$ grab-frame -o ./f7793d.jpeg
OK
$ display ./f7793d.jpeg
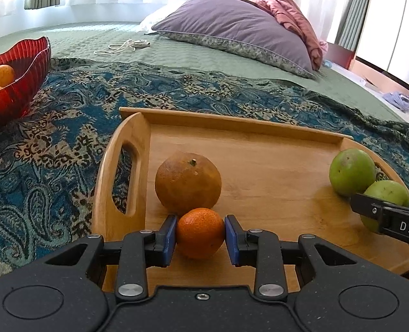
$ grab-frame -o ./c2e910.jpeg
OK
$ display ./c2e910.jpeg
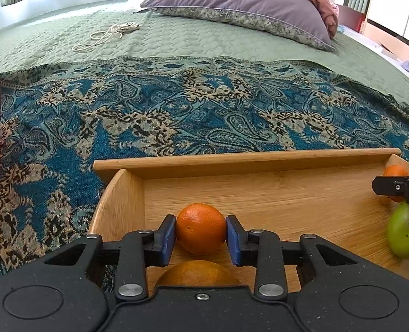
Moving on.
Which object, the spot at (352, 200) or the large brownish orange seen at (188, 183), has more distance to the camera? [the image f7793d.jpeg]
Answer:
The spot at (352, 200).
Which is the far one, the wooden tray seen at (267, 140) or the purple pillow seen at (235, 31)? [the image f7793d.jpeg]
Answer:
The purple pillow.
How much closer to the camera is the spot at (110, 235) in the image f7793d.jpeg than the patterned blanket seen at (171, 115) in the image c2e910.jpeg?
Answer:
146 mm.
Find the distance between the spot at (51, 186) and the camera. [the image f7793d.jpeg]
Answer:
About 188 mm.
